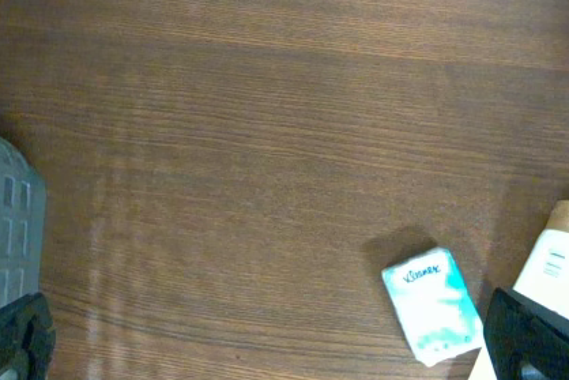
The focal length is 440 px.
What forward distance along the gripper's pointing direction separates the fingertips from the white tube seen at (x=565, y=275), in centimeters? 17.9
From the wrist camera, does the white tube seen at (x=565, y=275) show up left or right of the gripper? right
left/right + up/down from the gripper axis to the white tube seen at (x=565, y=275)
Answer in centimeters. 21.4 to the right, 14.4 down
